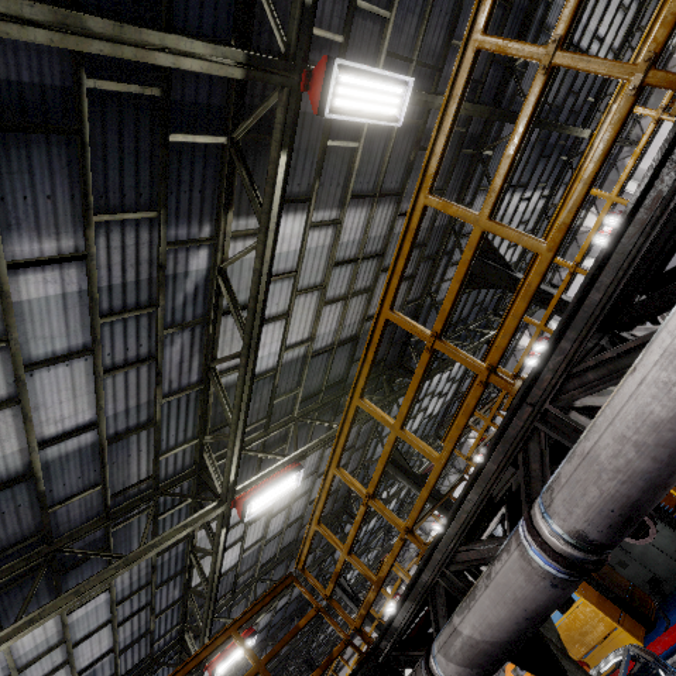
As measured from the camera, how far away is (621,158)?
22069 mm

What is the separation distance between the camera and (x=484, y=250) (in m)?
12.0

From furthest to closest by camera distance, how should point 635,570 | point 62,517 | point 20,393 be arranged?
point 635,570, point 62,517, point 20,393

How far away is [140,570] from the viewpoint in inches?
395

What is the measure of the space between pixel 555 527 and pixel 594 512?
0.93 feet

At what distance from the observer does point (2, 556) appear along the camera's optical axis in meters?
6.84

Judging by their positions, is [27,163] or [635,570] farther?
[635,570]

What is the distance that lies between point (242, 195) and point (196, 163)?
94 centimetres

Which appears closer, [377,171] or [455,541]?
[455,541]

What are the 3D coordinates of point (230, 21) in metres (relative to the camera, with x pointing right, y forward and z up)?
(-1.28, 5.44, 3.77)

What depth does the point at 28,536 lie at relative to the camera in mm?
7113

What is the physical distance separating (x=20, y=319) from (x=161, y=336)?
1949 millimetres

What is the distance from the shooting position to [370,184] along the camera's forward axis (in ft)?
29.7

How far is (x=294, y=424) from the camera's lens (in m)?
11.5

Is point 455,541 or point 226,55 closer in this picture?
point 455,541

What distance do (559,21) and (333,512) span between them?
18.2 meters

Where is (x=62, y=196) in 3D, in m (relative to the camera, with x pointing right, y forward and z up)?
(-3.07, 5.03, 1.57)

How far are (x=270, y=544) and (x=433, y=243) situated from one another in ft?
36.1

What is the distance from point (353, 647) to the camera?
538cm

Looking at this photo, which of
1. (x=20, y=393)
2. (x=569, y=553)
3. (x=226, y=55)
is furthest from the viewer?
(x=20, y=393)

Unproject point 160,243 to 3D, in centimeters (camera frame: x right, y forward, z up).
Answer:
(-243, 615, 128)

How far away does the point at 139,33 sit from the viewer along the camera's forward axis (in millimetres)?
3755

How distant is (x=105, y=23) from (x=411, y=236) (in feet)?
9.56
